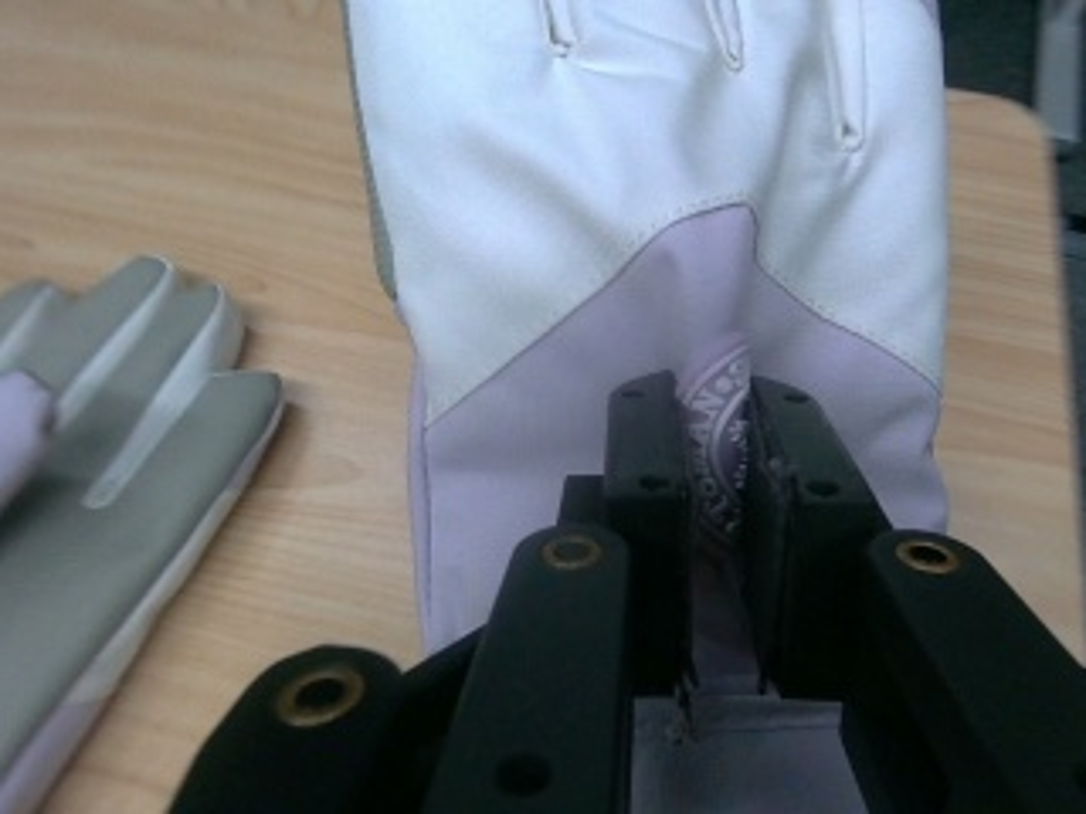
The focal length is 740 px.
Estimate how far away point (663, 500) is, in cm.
7.5
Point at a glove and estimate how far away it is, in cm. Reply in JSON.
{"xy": [656, 161], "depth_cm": 9.6}
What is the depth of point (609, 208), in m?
0.09
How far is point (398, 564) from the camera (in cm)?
22.0
